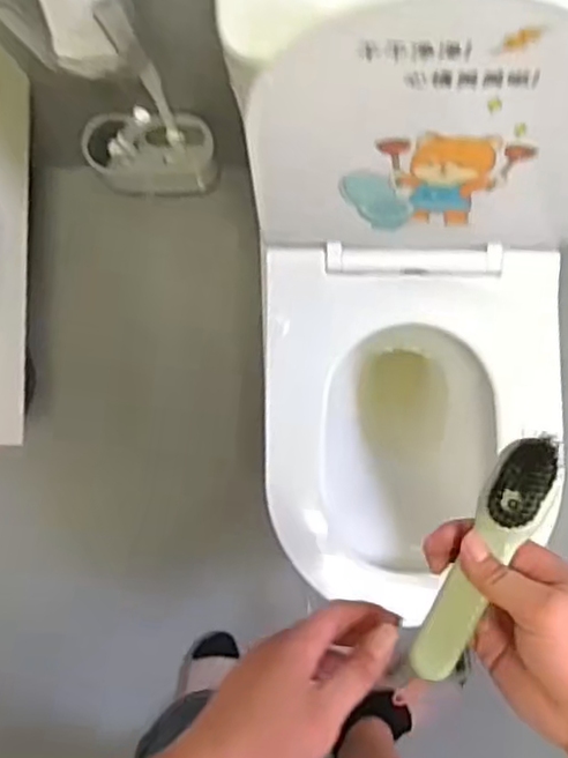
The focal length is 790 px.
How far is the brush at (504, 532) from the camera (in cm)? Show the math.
Opposite edges: (547, 436), (430, 681)
Physical size across the view ≈ 17.1 cm
Size in pixels = √((547 - 430)² + (681 - 436)²) = 272 px
Distance from the camera = focal length × physical size / size in pixels = 790 × 17.1 / 272 = 49.7 cm
